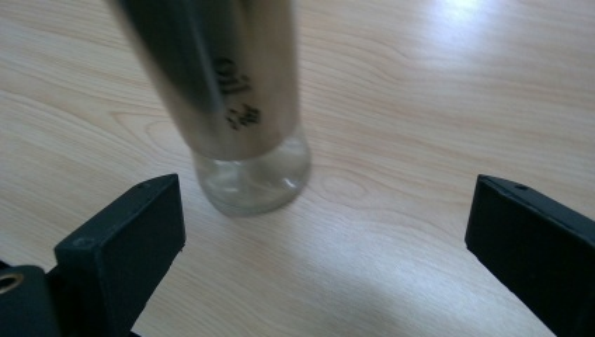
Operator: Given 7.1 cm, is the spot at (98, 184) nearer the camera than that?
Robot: Nope
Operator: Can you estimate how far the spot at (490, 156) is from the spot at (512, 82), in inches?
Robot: My estimate is 2.8 in.
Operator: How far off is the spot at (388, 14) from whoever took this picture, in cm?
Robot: Depth: 25.2 cm.
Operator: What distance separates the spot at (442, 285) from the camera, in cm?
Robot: It's roughly 14.0 cm from the lens.
